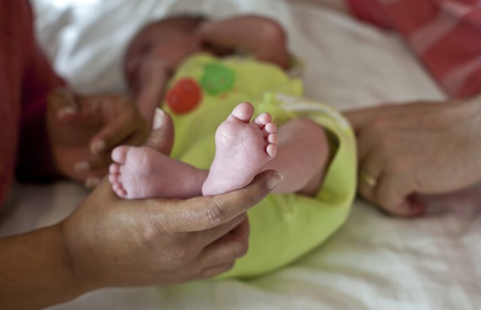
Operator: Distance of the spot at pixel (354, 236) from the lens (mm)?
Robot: 806
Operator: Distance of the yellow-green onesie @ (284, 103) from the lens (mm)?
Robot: 783
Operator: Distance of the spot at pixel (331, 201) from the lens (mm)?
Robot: 773
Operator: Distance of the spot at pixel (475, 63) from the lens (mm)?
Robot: 1001
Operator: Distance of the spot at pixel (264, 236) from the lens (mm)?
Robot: 734
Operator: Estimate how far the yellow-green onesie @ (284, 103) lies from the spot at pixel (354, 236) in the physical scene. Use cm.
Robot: 17
